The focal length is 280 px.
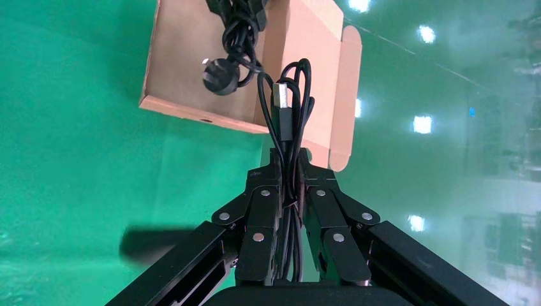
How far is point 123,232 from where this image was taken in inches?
13.83

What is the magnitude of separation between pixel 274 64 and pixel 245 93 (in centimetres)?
6.5

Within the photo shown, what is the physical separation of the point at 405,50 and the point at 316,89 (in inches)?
12.46

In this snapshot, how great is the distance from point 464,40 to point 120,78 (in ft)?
3.110

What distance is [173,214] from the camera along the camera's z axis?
383 millimetres

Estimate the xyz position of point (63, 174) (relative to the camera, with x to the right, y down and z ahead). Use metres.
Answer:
(-0.243, 0.021, 0.320)

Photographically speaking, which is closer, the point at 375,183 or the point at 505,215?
the point at 375,183

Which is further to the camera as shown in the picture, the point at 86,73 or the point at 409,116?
the point at 409,116

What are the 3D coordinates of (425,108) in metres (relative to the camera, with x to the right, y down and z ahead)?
(0.393, -0.124, 0.712)

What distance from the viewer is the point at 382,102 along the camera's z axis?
2.046 feet

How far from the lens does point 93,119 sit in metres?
0.338

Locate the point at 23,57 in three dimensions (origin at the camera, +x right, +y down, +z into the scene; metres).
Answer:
(-0.274, -0.109, 0.304)

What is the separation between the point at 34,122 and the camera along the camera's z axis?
1.010ft

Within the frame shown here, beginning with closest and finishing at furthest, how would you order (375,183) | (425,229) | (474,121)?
(375,183), (425,229), (474,121)

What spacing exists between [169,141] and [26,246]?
0.632ft

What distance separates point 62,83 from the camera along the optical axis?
0.322 meters

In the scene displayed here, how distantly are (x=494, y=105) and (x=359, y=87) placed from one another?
0.665 metres

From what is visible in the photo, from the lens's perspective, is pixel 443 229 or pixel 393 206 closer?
pixel 393 206

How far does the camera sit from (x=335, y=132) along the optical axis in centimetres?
54.6

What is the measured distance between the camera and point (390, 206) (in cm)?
63.2

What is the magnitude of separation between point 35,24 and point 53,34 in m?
0.018

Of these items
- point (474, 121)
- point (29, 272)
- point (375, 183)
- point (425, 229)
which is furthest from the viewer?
point (474, 121)

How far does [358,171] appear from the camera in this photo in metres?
0.580
